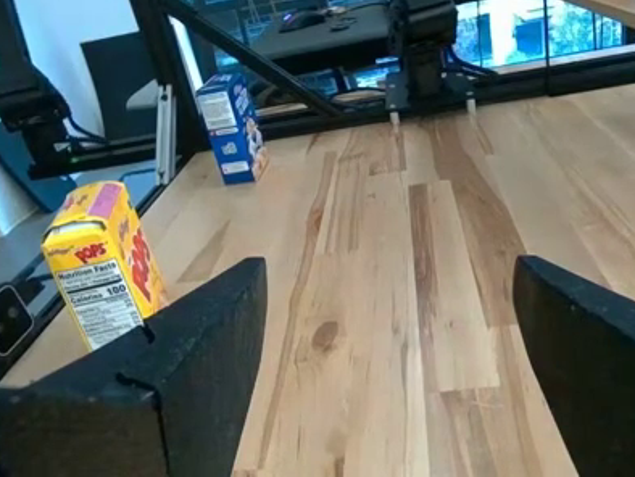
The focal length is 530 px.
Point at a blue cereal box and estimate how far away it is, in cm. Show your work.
Position in the image: (228, 115)
Edge pixels: (216, 76), (250, 180)
Span in pixels = √((250 - 216)² + (180 - 76)²) = 109 px
True span ≈ 13.1 cm
Distance = focal length × true span / span in pixels = 530 × 13.1 / 109 = 63.7 cm
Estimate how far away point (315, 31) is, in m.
1.208
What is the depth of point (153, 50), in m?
0.733
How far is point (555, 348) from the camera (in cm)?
8.8
